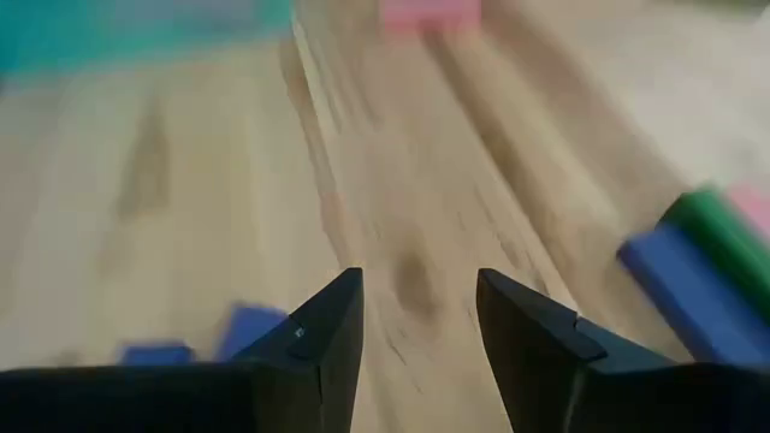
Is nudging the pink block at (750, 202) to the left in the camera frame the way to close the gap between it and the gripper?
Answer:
yes
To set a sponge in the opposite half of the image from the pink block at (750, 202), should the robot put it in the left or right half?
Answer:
left
